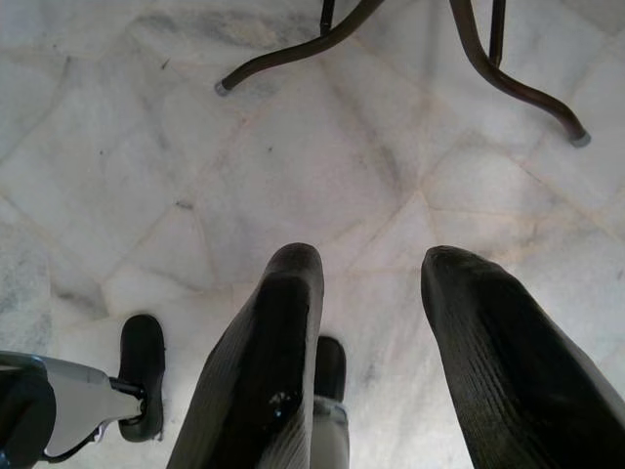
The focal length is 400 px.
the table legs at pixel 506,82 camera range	54.1 centimeters
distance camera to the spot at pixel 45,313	67.9 centimeters
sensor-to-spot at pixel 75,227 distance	70.1 centimeters
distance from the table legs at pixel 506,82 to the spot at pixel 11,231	85.9 centimeters
